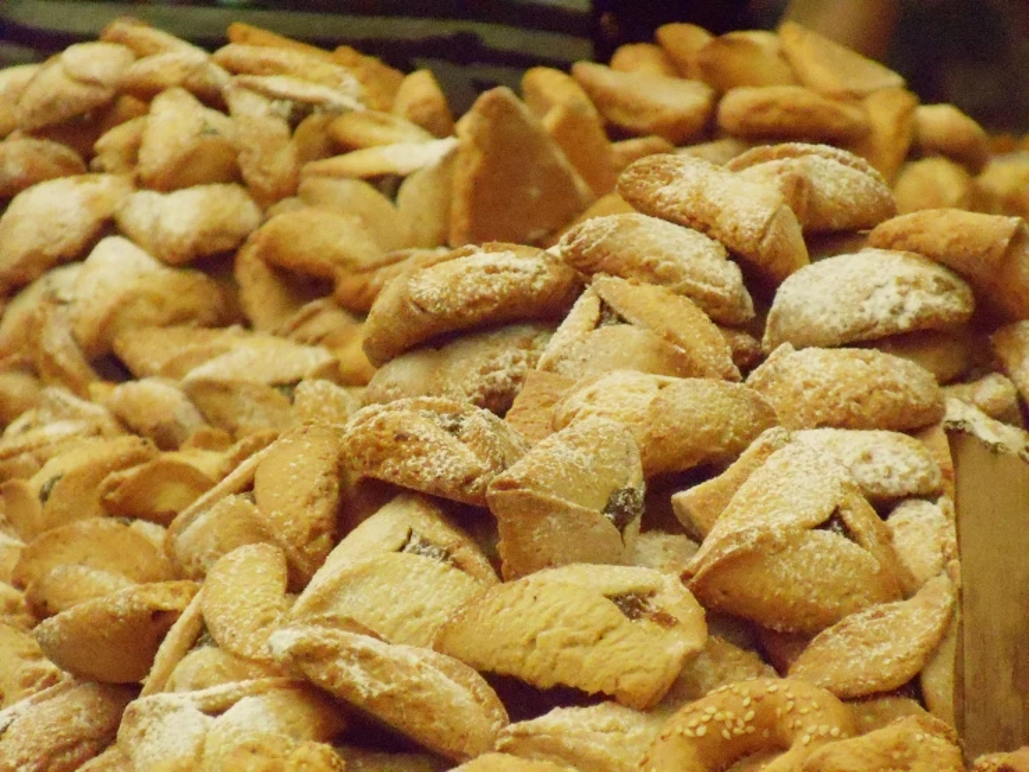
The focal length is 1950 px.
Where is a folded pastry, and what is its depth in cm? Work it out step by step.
Position in the image: (582, 631)
Edges: (443, 629), (705, 634)
Span in the image = sqrt((705 - 443)^2 + (634 - 629)^2) = 262 px
Physical span: about 8.0 cm
Depth = focal length * physical span / span in the image = 1950 * 8.0 / 262 = 59.5 cm
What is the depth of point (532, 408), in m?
0.732
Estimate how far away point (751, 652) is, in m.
0.617
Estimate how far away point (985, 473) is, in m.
0.561
